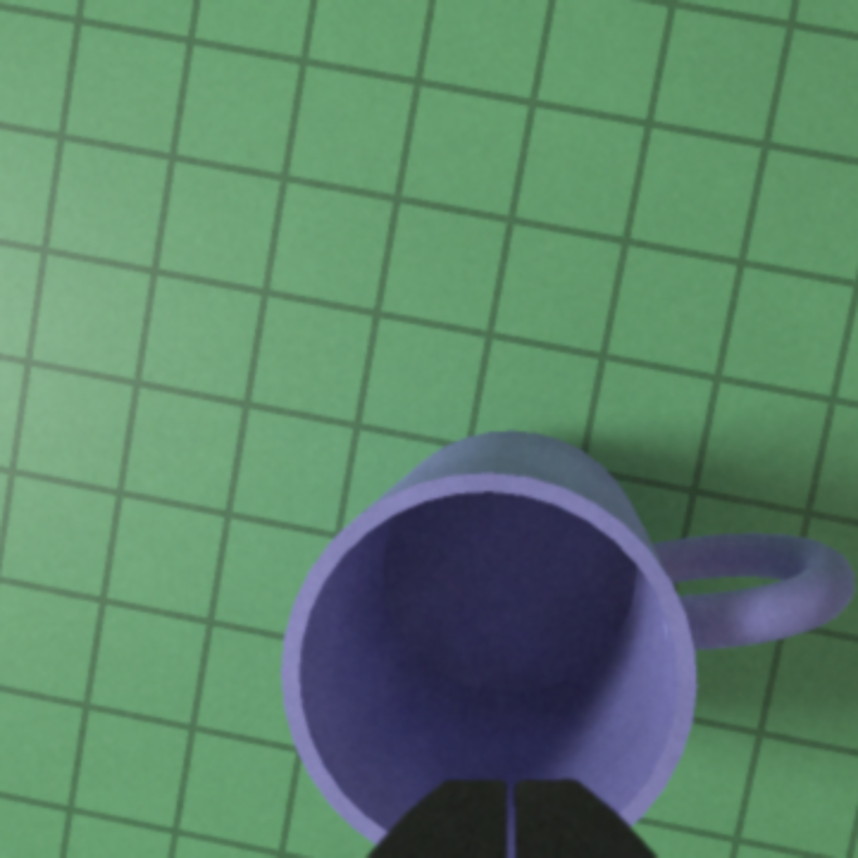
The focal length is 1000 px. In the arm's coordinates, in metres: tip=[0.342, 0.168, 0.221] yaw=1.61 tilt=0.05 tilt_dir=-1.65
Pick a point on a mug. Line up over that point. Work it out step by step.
Mug: pixel (520, 632)
Going straight down, the gripper lands at: (534, 558)
Error right in the image: about -0.003 m
Error up in the image: about -0.019 m
Image right, in the arm's axes = (cos(yaw), sin(yaw)) = (cos(1.61), sin(1.61)) = (-0.039, 0.999)
Image up, in the arm's axes = (-sin(yaw), cos(yaw)) = (-0.999, -0.039)
Move = error right * image right + error up * image up = -0.003 * (-0.039, 0.999) + (-0.019) * (-0.999, -0.039) = (0.019, -0.002) m
Target = tip + move = (0.342, 0.168) + (0.019, -0.002) = (0.361, 0.166) m
Distance to move = sqrt(0.019^2 + (-0.002)^2) = 0.019 m
Lined up before the move (within 0.02 m)? 0.019 < 0.02, so yes
